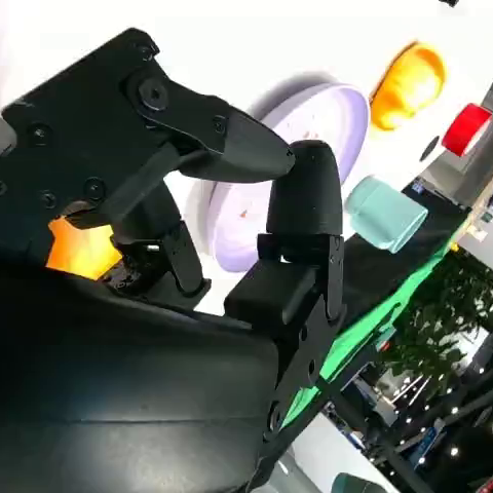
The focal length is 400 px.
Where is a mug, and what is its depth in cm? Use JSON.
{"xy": [385, 213], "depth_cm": 55.3}
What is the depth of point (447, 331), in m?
4.089
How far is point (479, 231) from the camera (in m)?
2.465
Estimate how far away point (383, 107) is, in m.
0.413
